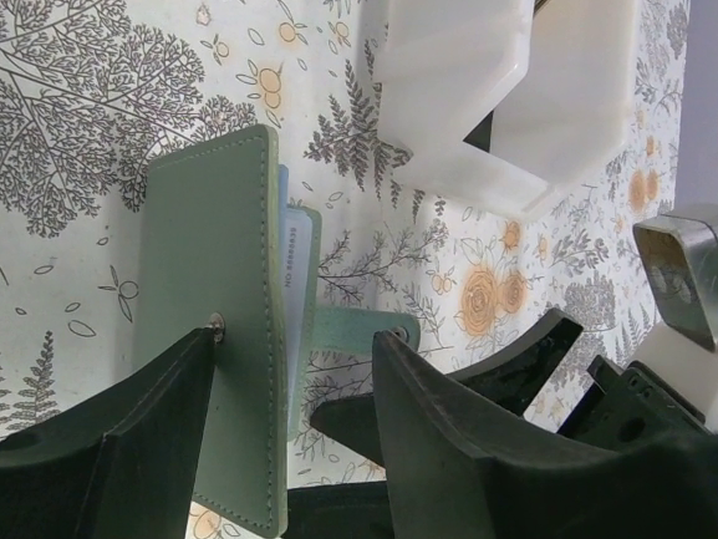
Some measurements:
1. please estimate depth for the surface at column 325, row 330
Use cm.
24.7 centimeters
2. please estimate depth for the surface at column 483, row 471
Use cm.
6.4 centimeters
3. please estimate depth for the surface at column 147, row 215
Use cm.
18.0 centimeters
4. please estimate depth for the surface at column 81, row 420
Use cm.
7.9 centimeters
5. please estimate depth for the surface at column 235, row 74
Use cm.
20.9 centimeters
